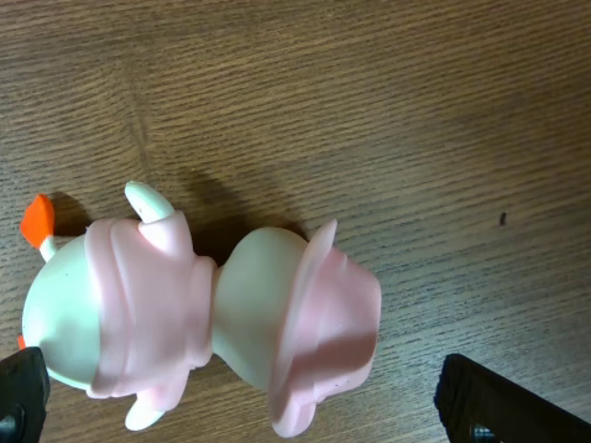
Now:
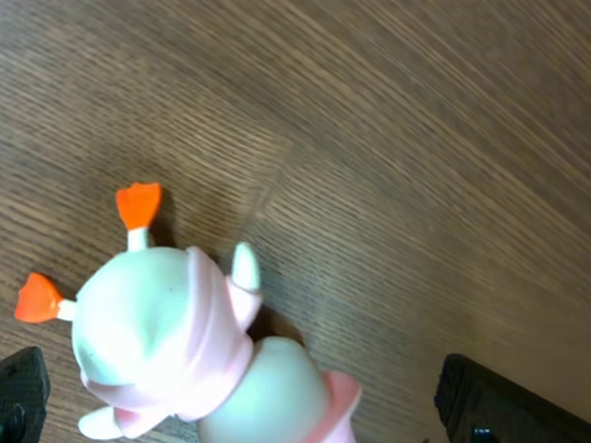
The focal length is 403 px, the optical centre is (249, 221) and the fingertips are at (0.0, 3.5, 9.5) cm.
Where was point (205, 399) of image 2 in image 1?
[191, 338]
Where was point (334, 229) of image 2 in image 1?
[229, 100]
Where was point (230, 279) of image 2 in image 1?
[141, 222]
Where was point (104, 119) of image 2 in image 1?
out of view
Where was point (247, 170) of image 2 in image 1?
[105, 118]
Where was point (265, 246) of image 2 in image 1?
[179, 168]
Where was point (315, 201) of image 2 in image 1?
[189, 90]
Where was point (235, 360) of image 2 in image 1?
[193, 288]
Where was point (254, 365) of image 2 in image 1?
[220, 280]
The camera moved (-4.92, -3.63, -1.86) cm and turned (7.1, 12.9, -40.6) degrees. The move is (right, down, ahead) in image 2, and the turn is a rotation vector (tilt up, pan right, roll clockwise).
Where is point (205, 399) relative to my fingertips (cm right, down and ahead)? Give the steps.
Same point in image 1: (191, 338)
Lens distortion: small
Corrected for the turn = (191, 338) rotated by (-7.1, -12.9, 40.6) degrees = (7, 294)
Shift in x = 7 - 205 = -198 px
Pixels from centre = 7 - 249 = -242 px
Depth = (focal length * move right - pixels from centre * move ahead) / shift = (403 * (-4.92) - (-242) * (-1.86)) / (-198) = (-1982.76 - 450.12) / (-198) = -2432.88 / (-198) = 12.3 cm
Right of the camera = (x - centre x) * depth / focal length = (205 - 249) * 12.3 / 403 = -1.3 cm
Down from the camera = (y - centre y) * depth / focal length = (399 - 221) * 12.3 / 403 = 5.4 cm
Offset = (right, down, depth) - fingertips = (-1.3, 5.4, 12.3) - (0.0, 3.5, 9.5) = (-1.3, 1.9, 2.8) cm
Between the fingers? no
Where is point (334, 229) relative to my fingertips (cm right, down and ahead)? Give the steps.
Same point in image 1: (229, 100)
Lens distortion: small
Corrected for the turn = (229, 100) rotated by (-7.1, -12.9, 40.6) degrees = (212, 133)
Shift in x = 212 - 334 = -122 px
Pixels from centre = 212 - 249 = -37 px
Depth = (focal length * move right - pixels from centre * move ahead) / shift = (403 * (-4.92) - (-37) * (-1.86)) / (-122) = (-1982.76 - 68.82) / (-122) = -2051.58 / (-122) = 16.8 cm
Right of the camera = (x - centre x) * depth / focal length = (334 - 249) * 16.8 / 403 = 3.5 cm
Down from the camera = (y - centre y) * depth / focal length = (229 - 221) * 16.8 / 403 = 0.3 cm
Offset = (right, down, depth) - fingertips = (3.5, 0.3, 16.8) - (0.0, 3.5, 9.5) = (3.5, -3.2, 7.3) cm
Between the fingers? no
